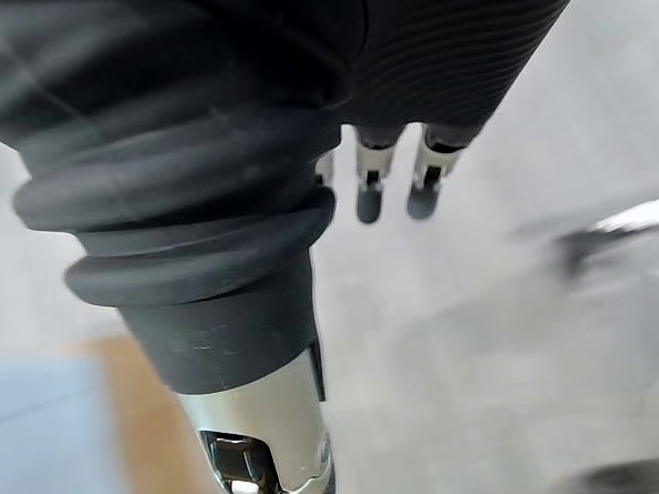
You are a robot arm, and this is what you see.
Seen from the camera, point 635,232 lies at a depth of 43.3 cm.
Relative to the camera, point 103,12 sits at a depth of 3.7 cm.
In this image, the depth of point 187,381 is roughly 7.3 cm.
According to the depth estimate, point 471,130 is 11.2 cm from the camera.
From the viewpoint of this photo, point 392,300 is 55.1 cm away.
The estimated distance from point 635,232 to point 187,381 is 55.7 cm.
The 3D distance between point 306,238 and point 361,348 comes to 53.2 cm.
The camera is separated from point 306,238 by 6.8 cm.
